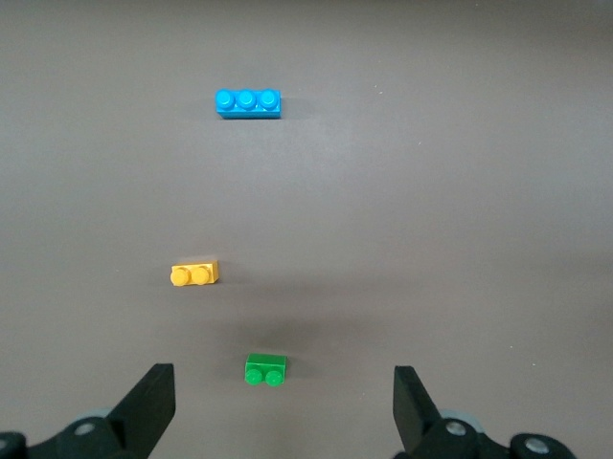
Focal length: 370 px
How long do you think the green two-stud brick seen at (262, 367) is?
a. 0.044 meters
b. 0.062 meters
b.
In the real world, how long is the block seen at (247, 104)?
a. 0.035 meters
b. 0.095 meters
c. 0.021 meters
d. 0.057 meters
b.
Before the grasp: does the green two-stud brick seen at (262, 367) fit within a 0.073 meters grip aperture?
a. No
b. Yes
b.
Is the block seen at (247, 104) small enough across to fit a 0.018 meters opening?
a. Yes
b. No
b.
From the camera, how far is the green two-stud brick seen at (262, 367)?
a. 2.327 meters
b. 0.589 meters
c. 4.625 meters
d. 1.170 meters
b.
